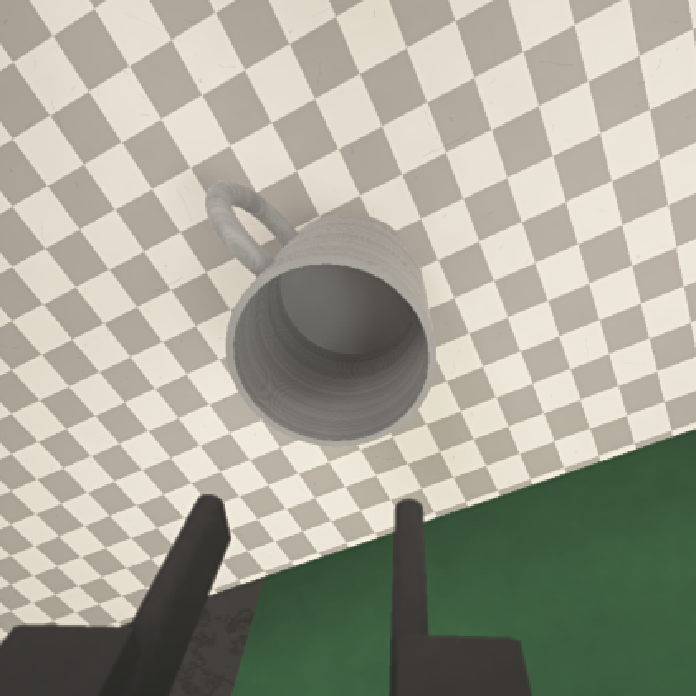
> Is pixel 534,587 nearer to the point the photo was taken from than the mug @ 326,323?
no
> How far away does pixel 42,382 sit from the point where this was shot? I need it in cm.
The camera is 31.9 cm from pixel 42,382.
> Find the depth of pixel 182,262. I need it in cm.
Its depth is about 27.9 cm.
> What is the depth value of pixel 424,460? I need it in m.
Close to 0.320 m.
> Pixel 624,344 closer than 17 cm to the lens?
no
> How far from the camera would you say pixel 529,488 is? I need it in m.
0.740 m or so.
